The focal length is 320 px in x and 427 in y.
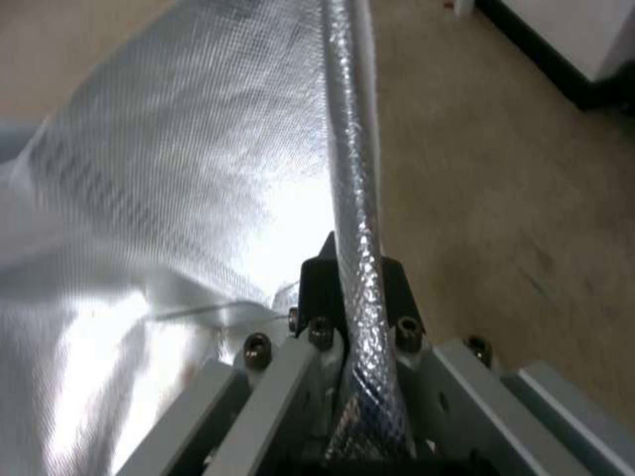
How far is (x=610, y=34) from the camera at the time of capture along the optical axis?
69.1 centimetres

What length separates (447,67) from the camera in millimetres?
879

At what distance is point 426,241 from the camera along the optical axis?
59.7 cm

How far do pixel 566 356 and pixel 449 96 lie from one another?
527 mm

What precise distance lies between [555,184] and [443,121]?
10.14 inches

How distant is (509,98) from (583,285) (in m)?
0.416

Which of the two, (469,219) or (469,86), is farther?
(469,86)

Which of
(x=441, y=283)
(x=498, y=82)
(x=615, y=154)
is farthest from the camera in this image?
(x=498, y=82)

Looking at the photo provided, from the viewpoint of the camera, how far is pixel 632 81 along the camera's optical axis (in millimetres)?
721

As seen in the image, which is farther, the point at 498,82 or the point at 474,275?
the point at 498,82

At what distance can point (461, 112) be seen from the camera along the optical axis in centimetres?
78.6

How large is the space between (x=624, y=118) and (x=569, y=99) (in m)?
0.118

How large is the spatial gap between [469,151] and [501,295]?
28.3cm

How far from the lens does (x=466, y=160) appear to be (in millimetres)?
706

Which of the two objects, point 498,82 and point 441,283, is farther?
point 498,82

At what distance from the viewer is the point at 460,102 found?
806 mm

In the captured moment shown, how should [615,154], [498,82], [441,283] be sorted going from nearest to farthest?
[441,283]
[615,154]
[498,82]

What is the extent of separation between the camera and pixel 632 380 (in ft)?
1.569

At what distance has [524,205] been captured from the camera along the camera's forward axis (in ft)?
2.107

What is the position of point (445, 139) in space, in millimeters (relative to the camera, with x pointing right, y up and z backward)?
(298, 173, -742)

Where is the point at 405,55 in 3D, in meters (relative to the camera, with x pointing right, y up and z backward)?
(0.255, 0.397, -0.916)

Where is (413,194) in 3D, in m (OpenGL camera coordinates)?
(0.196, 0.069, -0.657)

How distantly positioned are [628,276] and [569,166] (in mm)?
211
